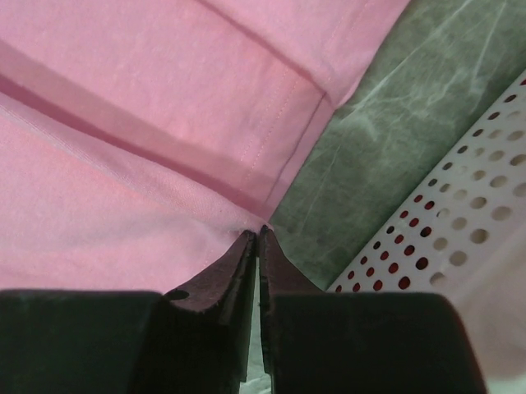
Should the operator aim the camera further right or left to frame the pink cloth at 161,122 in the middle?
[A] left [B] right
A
If an object at the centre and the white perforated plastic basket at 448,238 were listed from right to left, would the white perforated plastic basket at 448,238 be listed after or before the centre object?
[A] before [B] after
A
